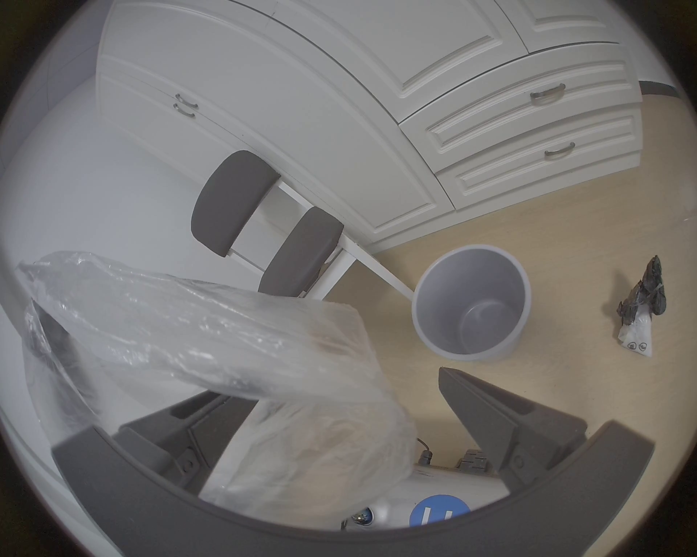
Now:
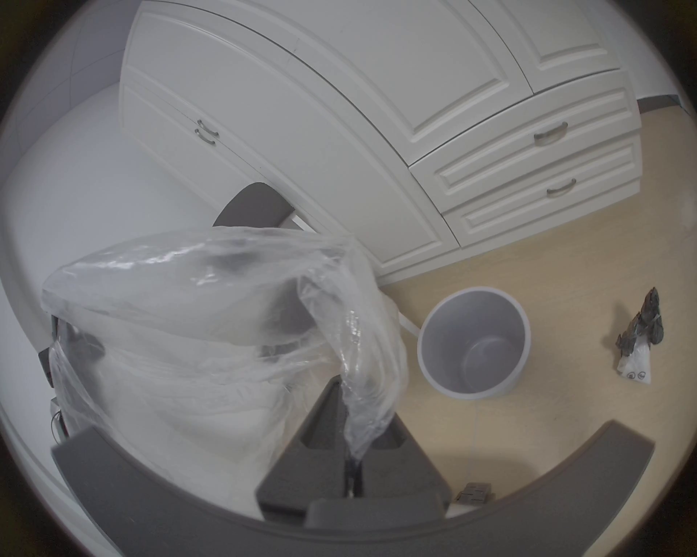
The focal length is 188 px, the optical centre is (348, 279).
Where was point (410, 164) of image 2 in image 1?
[399, 121]
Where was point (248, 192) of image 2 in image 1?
[231, 162]
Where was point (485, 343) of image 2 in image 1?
[482, 306]
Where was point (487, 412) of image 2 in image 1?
[485, 376]
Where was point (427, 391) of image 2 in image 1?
[424, 356]
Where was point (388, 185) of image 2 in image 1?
[378, 144]
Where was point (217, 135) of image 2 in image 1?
[196, 107]
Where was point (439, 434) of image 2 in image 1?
[437, 399]
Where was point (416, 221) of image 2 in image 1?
[409, 182]
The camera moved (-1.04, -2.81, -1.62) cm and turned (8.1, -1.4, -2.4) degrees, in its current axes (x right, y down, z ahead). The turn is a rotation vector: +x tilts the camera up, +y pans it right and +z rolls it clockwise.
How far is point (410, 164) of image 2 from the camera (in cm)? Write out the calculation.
Same point in image 1: (399, 121)
Lens distortion: too large to triangulate
Depth by eye: about 46.8 cm
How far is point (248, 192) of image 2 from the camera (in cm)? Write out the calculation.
Same point in image 1: (231, 162)
Lens distortion: too large to triangulate
Depth by eye: about 59.7 cm
